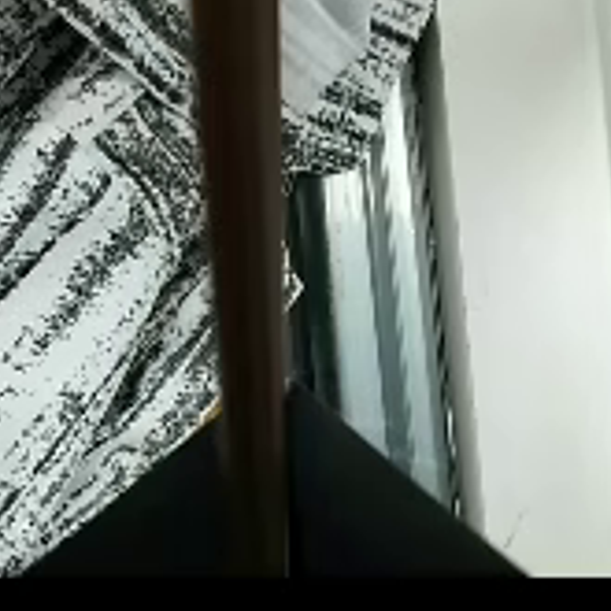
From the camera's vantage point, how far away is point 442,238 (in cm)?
30.1

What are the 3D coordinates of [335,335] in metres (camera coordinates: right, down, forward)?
(0.010, 0.010, 0.290)

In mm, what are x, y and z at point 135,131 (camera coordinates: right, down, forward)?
(-43, -44, 220)

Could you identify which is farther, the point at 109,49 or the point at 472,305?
the point at 472,305

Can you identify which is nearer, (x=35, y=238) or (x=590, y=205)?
(x=35, y=238)

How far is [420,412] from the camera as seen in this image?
0.301 meters

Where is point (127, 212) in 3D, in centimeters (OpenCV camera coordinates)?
(-4.5, -2.3, 22.2)

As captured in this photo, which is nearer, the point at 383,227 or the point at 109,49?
the point at 109,49

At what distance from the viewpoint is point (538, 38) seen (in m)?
0.310

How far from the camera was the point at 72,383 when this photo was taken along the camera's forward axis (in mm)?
222

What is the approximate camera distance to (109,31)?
211 millimetres

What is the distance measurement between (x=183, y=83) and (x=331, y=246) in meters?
0.082

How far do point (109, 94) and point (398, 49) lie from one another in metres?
0.109

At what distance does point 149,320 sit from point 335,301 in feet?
0.243

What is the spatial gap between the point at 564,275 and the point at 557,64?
0.073 m

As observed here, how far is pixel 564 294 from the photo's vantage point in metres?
0.316

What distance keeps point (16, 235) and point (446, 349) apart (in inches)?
6.06

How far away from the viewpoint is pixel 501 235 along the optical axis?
30.8 centimetres

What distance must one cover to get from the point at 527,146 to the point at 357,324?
87mm

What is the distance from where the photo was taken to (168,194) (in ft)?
0.763

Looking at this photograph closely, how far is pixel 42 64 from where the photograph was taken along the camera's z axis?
213 mm
